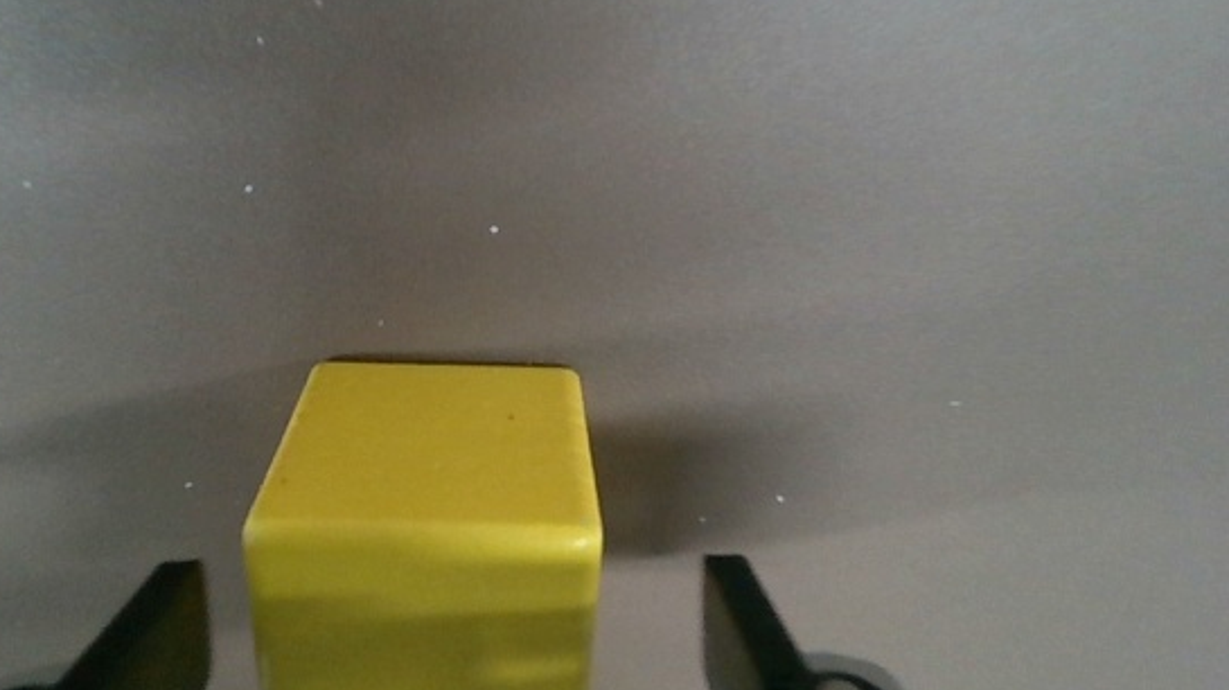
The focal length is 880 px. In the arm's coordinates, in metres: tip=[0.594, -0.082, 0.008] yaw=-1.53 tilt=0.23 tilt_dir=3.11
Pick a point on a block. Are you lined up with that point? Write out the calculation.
Block: at (429, 596)
Where the gripper would land: (455, 578)
Offset right in the image ≈ -0.001 m
Offset up in the image ≈ 0.020 m (measured in the arm's xy plane; from this camera angle, the point appears below the landing spot)
Image right, in the arm's axes = (cos(yaw), sin(yaw)) = (cos(-1.53), sin(-1.53)) = (0.041, -0.999)
Image up, in the arm's axes = (-sin(yaw), cos(yaw)) = (0.999, 0.041)
Move = offset right · image right + offset up · image up = -0.001 · (0.041, -0.999) + 0.020 · (0.999, 0.041) = (0.020, 0.002) m
New position = tip + move = (0.594, -0.082) + (0.020, 0.002) = (0.614, -0.080) m
Length of the move = √(0.020² + 0.002²) = 0.02010 m
Lined up (within 0.02 m)? 0.02010 ≥ 0.02, so no
